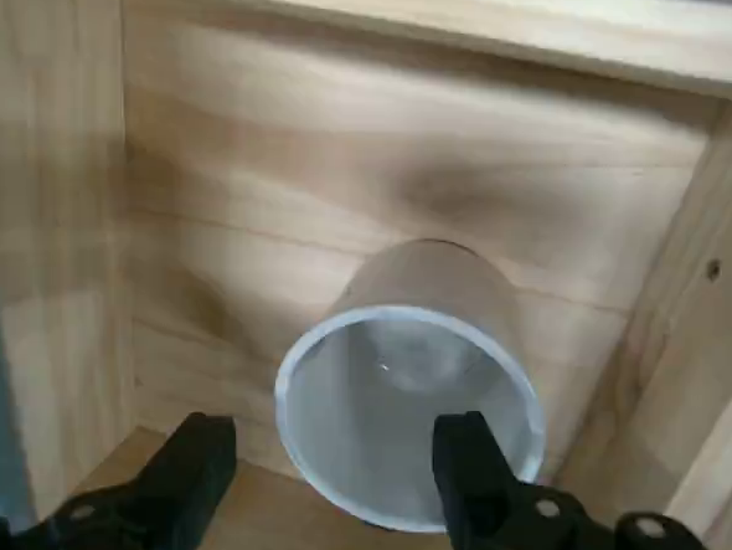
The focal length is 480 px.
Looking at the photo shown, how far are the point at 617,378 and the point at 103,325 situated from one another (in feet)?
0.883

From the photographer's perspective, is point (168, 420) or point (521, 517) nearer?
point (521, 517)

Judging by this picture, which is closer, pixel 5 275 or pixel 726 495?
pixel 726 495

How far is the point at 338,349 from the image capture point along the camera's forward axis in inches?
8.94

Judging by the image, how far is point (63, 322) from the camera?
0.782 ft

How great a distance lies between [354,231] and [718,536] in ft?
0.591

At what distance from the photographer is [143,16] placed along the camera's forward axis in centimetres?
22.1

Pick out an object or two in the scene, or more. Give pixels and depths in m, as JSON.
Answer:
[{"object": "drawer", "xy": [216, 130], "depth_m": 0.234}]

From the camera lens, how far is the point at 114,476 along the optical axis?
293mm

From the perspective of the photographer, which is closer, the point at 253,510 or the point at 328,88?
the point at 328,88

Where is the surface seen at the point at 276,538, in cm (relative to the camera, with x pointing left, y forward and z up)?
(5.1, 27.4, -15.0)

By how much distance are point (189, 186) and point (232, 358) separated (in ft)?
0.338

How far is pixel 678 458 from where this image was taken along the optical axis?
15.9cm

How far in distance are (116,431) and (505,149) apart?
0.938 feet

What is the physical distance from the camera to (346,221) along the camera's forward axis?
23.7 cm

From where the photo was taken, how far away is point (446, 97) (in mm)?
204

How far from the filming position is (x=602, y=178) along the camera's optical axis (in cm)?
20.2

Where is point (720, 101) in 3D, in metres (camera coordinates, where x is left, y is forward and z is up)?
(-0.136, 0.182, 0.067)
